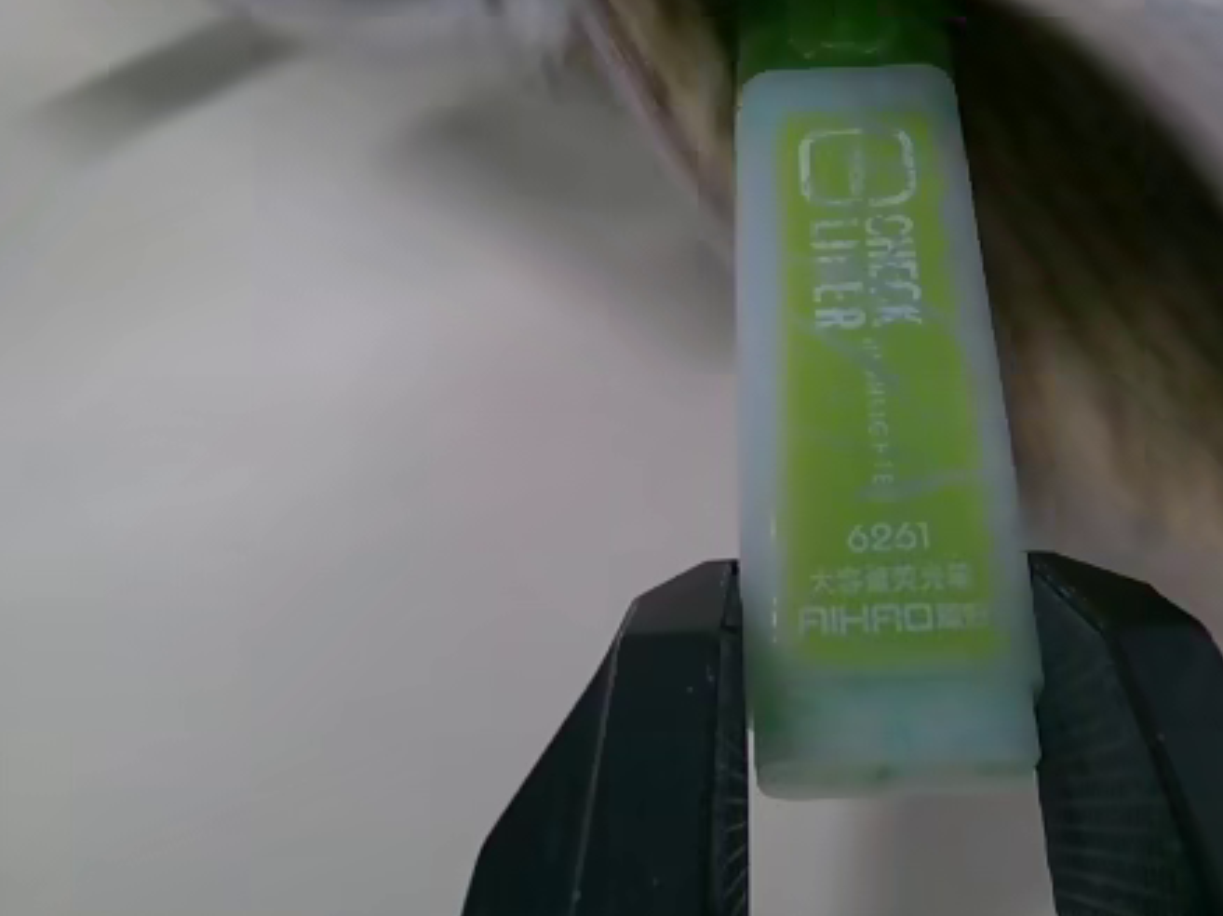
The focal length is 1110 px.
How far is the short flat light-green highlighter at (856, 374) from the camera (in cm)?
9.4
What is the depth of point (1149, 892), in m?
0.065
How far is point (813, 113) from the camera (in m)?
0.104
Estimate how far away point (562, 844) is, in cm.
6.3
